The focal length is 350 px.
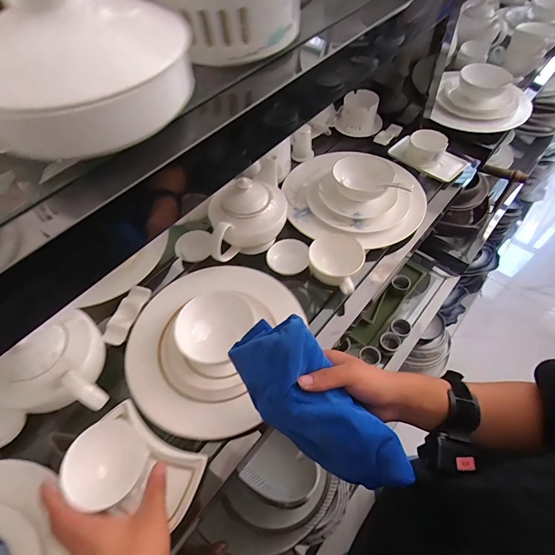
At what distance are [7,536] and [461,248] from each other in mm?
1236

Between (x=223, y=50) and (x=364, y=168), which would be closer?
(x=223, y=50)

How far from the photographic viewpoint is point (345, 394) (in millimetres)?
355

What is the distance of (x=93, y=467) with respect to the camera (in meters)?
0.398

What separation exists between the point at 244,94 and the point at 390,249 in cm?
41.5

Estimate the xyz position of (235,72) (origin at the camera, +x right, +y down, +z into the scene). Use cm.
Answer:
(-3.5, -17.0, 28.7)

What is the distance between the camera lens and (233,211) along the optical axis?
21.83 inches

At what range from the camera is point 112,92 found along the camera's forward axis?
234mm

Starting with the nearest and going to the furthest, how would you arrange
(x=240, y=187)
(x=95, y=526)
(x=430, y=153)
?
(x=95, y=526)
(x=240, y=187)
(x=430, y=153)

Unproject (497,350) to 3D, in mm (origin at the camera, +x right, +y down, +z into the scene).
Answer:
(1024, 339, 1615)

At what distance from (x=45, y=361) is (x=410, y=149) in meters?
0.755

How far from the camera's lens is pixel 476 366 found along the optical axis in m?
1.546

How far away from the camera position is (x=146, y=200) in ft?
1.788

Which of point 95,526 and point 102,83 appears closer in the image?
point 102,83

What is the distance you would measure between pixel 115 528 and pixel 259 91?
1.359 feet

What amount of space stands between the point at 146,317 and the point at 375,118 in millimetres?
672

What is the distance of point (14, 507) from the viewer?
0.397 m

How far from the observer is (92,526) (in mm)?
309

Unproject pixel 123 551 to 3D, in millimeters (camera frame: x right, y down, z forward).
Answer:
(-135, 239, 302)

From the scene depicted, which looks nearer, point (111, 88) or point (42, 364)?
point (111, 88)

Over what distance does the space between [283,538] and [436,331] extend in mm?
843

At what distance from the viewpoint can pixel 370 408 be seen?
363 millimetres

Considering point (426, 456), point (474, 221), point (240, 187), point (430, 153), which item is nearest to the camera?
point (426, 456)
